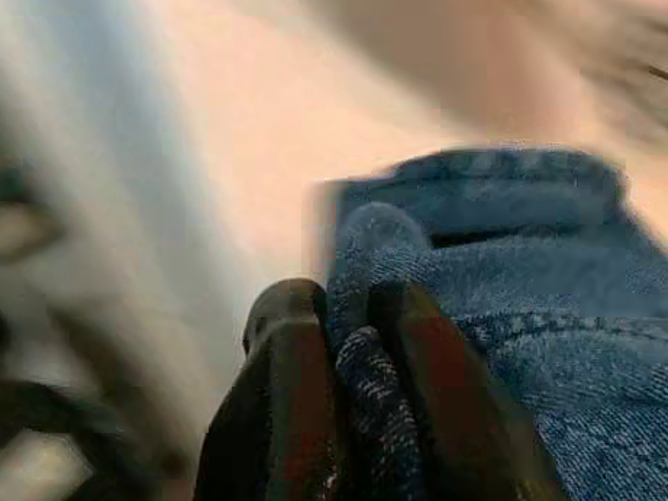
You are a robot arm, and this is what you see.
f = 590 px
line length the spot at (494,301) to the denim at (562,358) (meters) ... 0.016
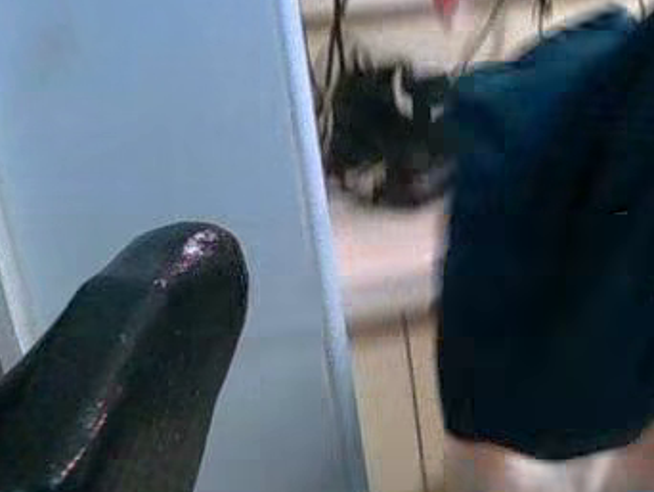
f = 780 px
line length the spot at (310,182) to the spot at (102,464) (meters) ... 0.278
